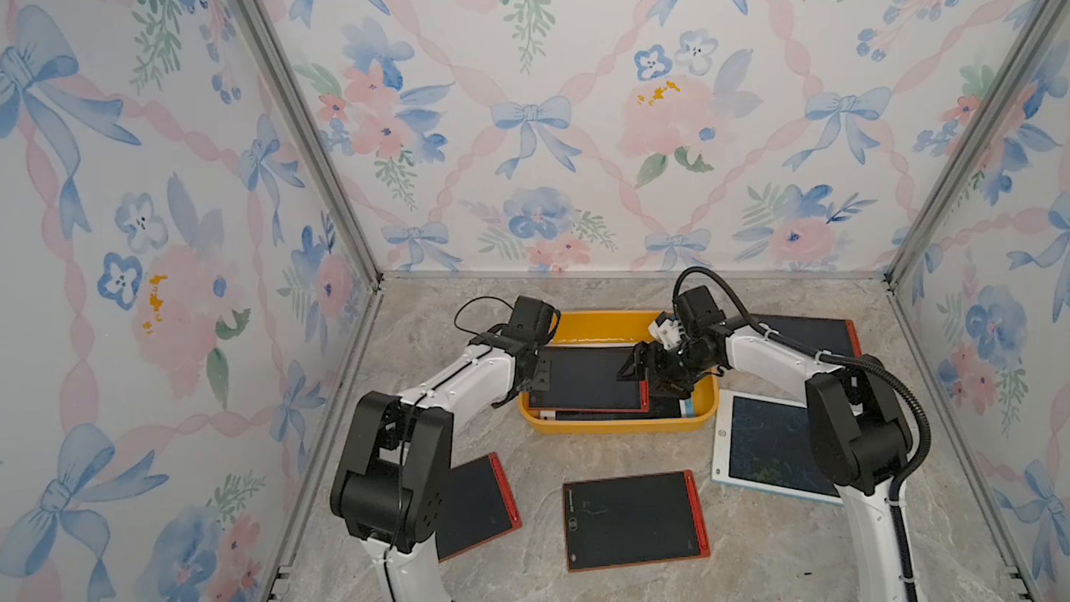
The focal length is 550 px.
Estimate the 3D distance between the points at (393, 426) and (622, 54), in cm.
69.8
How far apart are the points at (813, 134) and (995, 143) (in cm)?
31.0
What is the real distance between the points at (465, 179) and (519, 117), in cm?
17.7
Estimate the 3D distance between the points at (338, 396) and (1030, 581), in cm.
125.8
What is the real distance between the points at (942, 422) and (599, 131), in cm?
82.9
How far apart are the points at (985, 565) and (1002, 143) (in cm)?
70.2
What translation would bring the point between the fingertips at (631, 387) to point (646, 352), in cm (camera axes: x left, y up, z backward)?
-2.2, 6.7, 6.1
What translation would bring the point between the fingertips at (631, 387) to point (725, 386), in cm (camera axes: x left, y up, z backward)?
-18.3, -0.3, -4.2
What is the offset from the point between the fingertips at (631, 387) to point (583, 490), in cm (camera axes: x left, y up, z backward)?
8.5, -16.6, 8.3
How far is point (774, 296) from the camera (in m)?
1.200
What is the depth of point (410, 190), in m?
1.095
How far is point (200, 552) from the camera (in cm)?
73.1
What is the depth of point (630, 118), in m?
0.981
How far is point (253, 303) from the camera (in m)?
0.851
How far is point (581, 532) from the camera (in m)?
0.868
